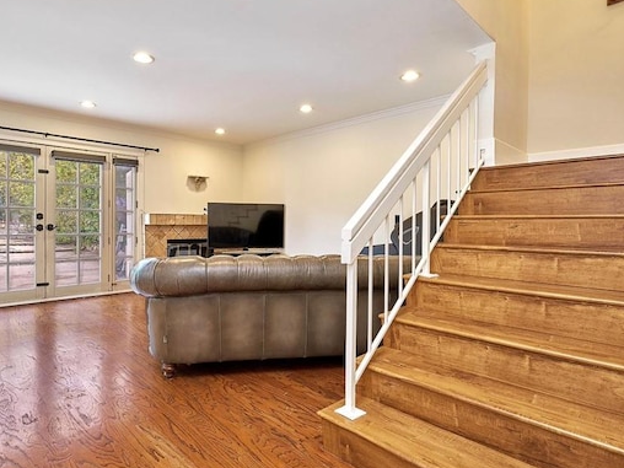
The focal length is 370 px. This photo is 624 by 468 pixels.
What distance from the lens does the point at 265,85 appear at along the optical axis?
150 inches

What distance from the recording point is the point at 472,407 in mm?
1503

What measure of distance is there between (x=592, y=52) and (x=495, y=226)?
2424mm

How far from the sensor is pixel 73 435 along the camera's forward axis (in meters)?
1.72

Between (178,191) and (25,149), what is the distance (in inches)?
84.9

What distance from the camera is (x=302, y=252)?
5.91 meters

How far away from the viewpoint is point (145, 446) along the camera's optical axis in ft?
5.47

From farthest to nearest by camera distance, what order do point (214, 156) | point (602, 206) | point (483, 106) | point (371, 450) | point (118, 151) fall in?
point (214, 156)
point (118, 151)
point (483, 106)
point (602, 206)
point (371, 450)

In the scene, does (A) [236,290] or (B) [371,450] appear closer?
(B) [371,450]

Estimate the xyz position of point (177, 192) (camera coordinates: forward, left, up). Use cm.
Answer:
(589, 225, 70)

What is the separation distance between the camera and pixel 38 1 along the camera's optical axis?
220 centimetres

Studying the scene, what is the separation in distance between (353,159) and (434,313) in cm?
349

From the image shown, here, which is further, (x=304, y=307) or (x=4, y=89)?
(x=4, y=89)

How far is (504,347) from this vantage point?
5.36 ft

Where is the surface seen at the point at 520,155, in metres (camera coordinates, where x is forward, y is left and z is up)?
(3.65, -1.97, 0.76)

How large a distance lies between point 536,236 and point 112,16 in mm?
3133

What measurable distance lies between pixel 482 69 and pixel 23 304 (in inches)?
221

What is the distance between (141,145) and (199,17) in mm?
3454

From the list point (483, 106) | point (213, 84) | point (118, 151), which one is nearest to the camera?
point (483, 106)

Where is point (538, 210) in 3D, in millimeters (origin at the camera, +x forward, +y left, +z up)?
(2514, -1467, 158)

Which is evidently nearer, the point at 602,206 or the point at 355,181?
the point at 602,206

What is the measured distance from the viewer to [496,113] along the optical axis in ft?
10.4

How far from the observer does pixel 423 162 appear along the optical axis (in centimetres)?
213
